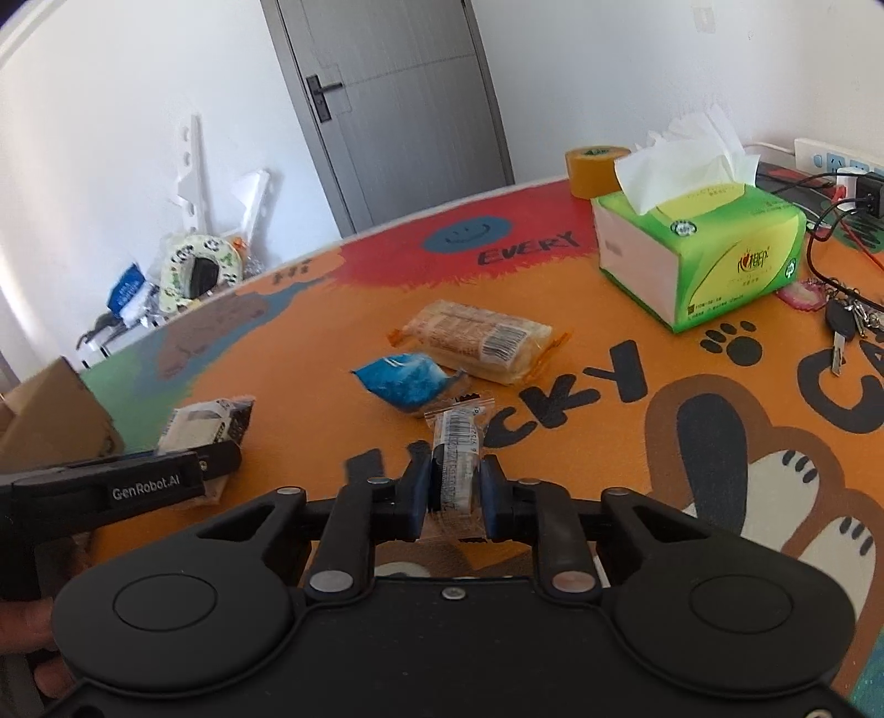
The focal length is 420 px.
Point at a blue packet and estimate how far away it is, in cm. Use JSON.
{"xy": [409, 382], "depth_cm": 20.1}
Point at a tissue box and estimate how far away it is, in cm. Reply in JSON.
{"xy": [716, 248], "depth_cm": 18.6}
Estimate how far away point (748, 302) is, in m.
0.224
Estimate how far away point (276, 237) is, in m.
1.717
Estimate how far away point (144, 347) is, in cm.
44.3
